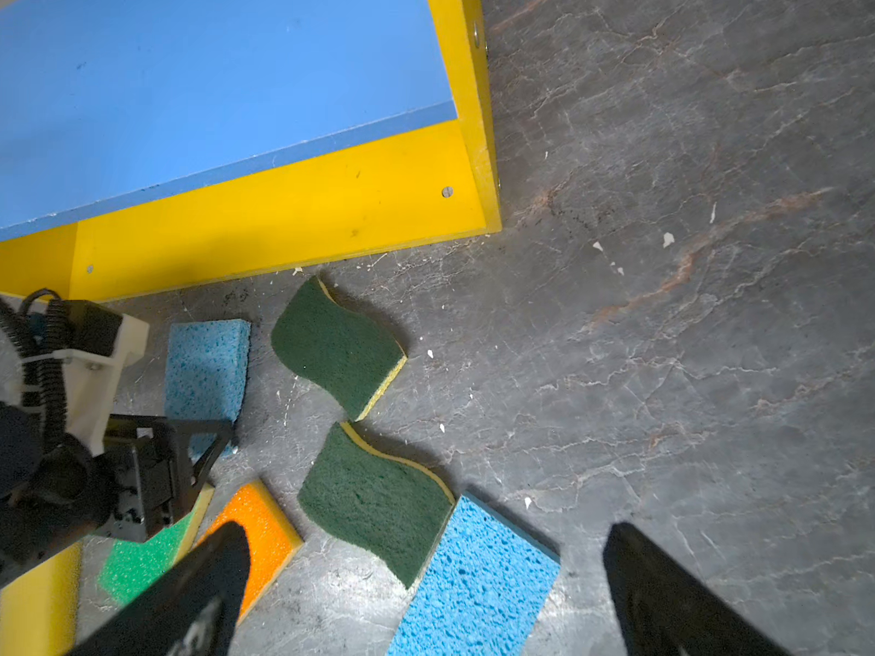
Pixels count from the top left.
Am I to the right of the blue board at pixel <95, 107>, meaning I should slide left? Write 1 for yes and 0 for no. 1
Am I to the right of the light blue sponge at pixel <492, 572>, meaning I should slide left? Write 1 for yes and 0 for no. 0
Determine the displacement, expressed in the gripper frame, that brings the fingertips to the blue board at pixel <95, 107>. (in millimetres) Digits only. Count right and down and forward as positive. [-224, -101, 230]
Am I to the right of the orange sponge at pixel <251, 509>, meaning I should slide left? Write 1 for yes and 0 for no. 1
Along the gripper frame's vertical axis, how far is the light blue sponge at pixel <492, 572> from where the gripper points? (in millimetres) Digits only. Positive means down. 166
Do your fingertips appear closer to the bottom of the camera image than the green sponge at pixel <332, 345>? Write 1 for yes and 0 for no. 1
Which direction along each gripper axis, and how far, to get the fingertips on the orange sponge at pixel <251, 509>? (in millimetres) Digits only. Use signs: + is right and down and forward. [-143, 176, 150]
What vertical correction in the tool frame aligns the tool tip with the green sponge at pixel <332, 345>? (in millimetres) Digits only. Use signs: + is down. 62
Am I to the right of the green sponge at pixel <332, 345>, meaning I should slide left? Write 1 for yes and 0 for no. 1
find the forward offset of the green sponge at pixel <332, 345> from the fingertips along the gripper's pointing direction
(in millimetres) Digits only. 206
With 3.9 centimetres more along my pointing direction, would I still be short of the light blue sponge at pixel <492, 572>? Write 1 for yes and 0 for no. 1
